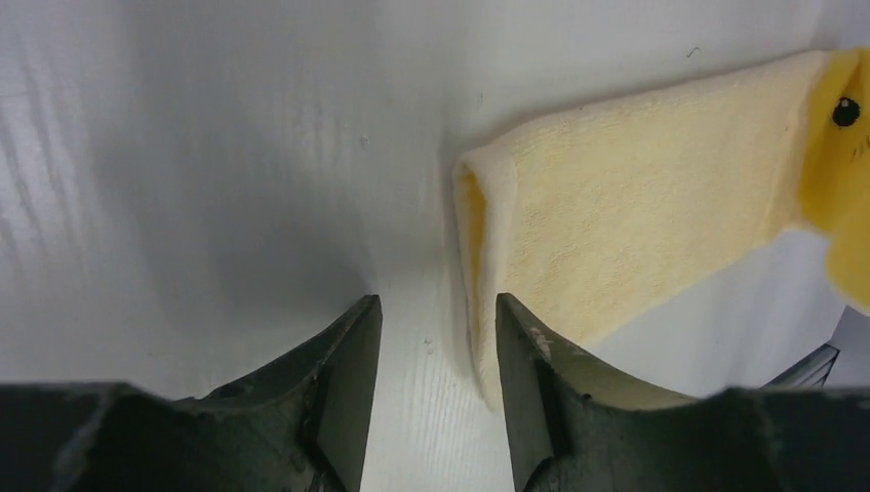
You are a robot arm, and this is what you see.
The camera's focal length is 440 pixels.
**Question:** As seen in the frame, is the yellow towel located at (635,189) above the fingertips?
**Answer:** Yes.

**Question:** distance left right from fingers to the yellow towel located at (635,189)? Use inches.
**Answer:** I'd say 3.7 inches right.

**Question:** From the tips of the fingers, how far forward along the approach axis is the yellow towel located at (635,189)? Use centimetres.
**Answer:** 7.2 centimetres in the pointing direction.

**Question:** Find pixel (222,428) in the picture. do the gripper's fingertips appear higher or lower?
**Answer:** In the picture, the gripper's fingertips appear higher than pixel (222,428).

